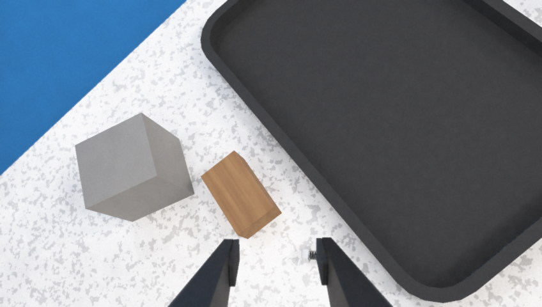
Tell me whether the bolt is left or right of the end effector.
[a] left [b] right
[b] right
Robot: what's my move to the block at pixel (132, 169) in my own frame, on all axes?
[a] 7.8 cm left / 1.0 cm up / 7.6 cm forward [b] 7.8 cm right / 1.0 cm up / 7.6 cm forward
[a] 7.8 cm left / 1.0 cm up / 7.6 cm forward
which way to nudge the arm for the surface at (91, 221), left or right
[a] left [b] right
[a] left
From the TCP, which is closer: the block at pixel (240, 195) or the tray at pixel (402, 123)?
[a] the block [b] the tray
[a] the block
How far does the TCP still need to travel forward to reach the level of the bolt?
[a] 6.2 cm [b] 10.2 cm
[a] 6.2 cm
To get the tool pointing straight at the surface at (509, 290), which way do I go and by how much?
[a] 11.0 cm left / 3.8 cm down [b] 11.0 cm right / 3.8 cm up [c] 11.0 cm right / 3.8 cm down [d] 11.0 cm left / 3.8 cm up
[c] 11.0 cm right / 3.8 cm down
